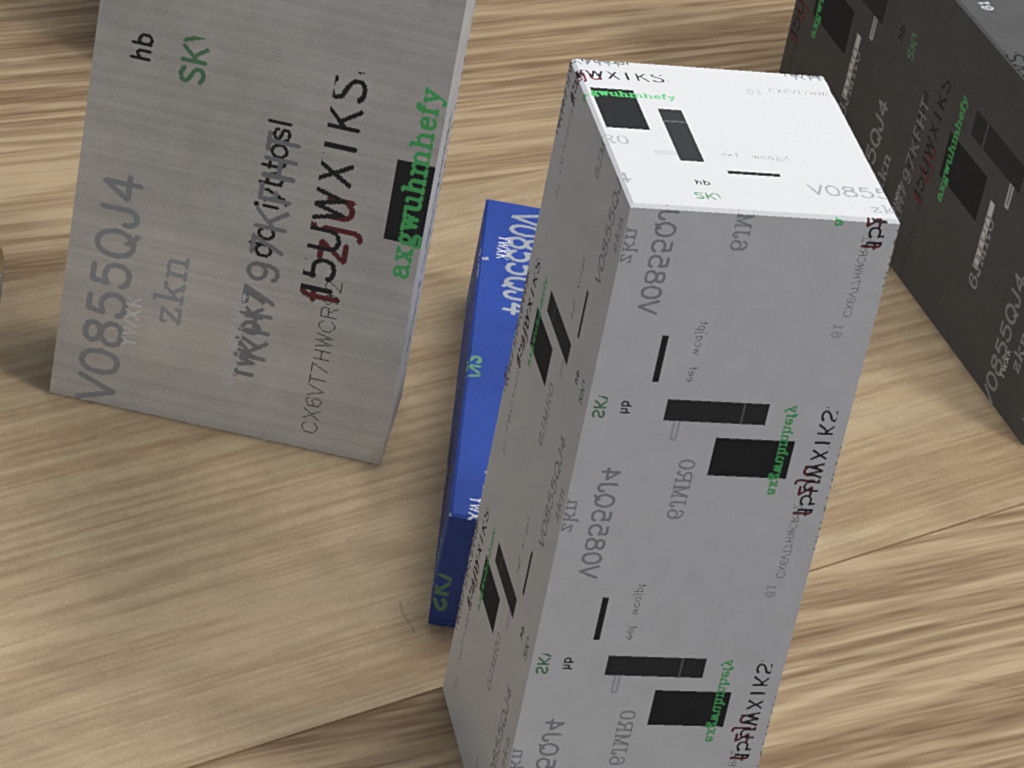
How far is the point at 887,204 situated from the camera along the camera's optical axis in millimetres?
866

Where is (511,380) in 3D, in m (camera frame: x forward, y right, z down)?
(0.943, 0.000, -0.001)

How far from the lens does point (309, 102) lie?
3.374 ft

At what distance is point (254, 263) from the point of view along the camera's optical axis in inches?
41.58

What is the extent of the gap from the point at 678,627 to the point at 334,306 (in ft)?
0.625

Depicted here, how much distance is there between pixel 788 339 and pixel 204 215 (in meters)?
0.236

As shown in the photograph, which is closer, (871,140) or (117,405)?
(117,405)

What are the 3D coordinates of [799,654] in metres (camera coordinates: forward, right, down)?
(1.043, 0.080, 0.075)

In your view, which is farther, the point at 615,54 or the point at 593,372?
the point at 615,54

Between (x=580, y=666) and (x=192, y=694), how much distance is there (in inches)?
4.68

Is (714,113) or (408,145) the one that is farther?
(408,145)

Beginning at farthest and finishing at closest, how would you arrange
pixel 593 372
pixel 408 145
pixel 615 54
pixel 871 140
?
pixel 615 54, pixel 871 140, pixel 408 145, pixel 593 372

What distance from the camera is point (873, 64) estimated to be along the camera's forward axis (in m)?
1.248

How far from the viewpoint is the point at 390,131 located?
1.030 m

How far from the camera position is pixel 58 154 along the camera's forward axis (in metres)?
1.209

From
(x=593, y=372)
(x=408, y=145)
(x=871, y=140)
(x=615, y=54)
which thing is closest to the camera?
(x=593, y=372)

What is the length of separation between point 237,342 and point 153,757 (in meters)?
0.159

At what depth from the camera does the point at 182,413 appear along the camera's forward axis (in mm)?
1084

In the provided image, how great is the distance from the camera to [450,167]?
4.094ft

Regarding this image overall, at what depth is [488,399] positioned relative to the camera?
1056mm

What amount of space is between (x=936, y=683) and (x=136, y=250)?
0.254 meters

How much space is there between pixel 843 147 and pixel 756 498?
86 millimetres

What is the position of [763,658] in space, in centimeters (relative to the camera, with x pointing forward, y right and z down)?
(92.3, 6.2, 6.7)
